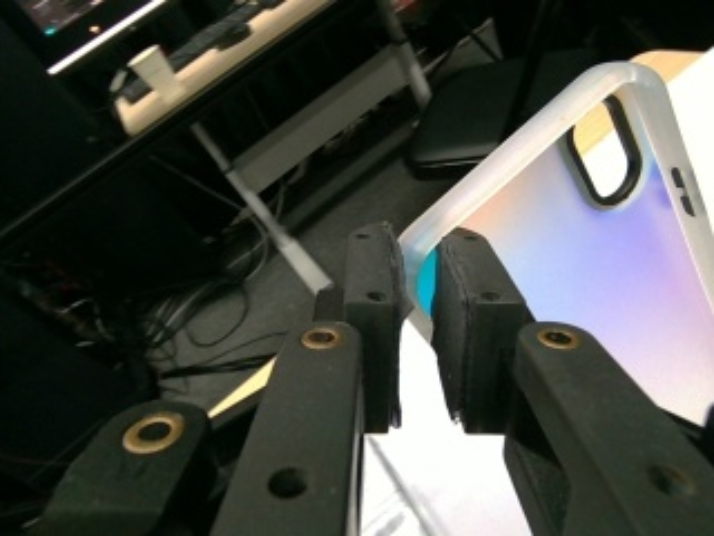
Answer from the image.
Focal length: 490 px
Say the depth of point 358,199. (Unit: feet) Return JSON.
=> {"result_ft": 6}
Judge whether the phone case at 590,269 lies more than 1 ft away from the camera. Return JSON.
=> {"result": false}
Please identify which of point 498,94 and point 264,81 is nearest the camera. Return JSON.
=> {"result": "point 498,94"}
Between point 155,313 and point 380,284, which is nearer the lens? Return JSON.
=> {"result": "point 380,284"}
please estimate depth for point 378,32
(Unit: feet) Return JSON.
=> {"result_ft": 6}
